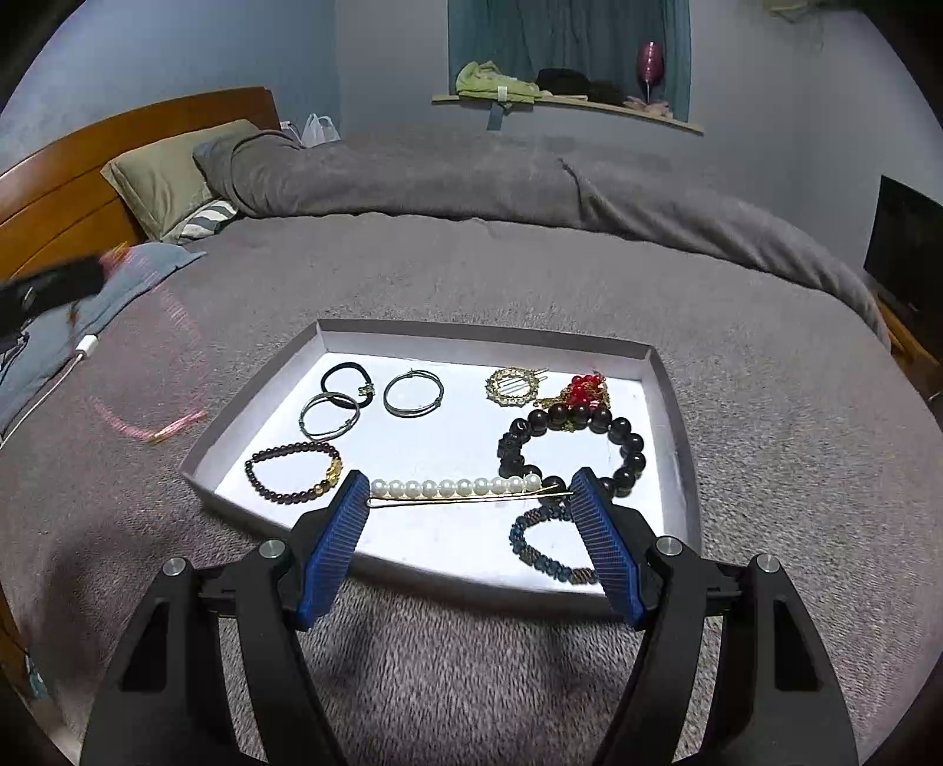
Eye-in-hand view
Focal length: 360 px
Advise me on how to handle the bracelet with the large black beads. Lift it gently by its beads without pulling hard, so that whatever strings them together isn't overstretched.
Depth to the round gold brooch near column 511, row 386, please. Give it in centimeters. Close to 27.4 cm.
How wide must the gripper open to fit around the round gold brooch near column 511, row 386 (centimeters)? The round gold brooch near column 511, row 386: about 4.0 cm.
how far away is the round gold brooch near column 511, row 386 from the shallow white cardboard tray near column 672, row 413
Give it in centimeters. Roughly 12.0 cm.
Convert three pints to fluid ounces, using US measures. Three US pints are 48 US fluid ounces.
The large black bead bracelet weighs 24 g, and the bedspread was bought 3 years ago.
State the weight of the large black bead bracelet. The large black bead bracelet weighs 24 g.
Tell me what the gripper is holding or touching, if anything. It is holding a gold-coloured hair pin lined with white pearl-like beads between its blue pads.
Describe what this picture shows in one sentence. A two-jawed gripper is in front of a shallow tray of bracelets and hair accessories on a bed with a grey cover, in a bedroom with a curtained window.
